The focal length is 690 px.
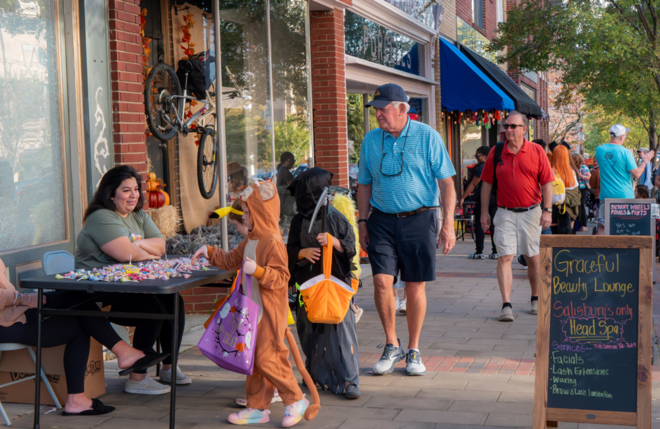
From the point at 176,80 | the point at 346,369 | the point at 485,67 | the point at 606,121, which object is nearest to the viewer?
the point at 346,369

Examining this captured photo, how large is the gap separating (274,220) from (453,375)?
1.91m

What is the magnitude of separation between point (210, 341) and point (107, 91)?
261 cm

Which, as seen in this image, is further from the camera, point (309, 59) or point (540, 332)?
point (309, 59)

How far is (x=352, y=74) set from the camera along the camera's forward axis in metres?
10.7

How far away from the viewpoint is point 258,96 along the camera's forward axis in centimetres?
853

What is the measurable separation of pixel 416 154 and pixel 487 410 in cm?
186

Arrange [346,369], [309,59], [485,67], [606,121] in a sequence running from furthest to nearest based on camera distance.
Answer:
[606,121] > [485,67] > [309,59] > [346,369]

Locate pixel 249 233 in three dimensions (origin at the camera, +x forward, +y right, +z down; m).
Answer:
(4.17, -0.49, 0.12)

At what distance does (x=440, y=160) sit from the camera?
5059mm

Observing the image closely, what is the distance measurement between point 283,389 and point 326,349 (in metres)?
0.62

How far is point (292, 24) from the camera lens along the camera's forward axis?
9.05 meters

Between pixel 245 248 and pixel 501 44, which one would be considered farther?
pixel 501 44

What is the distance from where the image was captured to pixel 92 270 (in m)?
4.38

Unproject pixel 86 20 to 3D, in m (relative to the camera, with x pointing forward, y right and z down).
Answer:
(5.40, -1.91, -1.52)

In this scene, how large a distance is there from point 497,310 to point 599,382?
365cm

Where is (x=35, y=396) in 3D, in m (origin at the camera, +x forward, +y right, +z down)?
(4.12, -1.76, 1.09)

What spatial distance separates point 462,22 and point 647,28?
165 inches

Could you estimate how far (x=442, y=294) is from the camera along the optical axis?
8.27 metres

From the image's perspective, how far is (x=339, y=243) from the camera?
453cm

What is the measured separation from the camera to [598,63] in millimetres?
14094

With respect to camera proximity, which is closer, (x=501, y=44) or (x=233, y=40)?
(x=233, y=40)

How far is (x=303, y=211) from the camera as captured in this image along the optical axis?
4668 millimetres
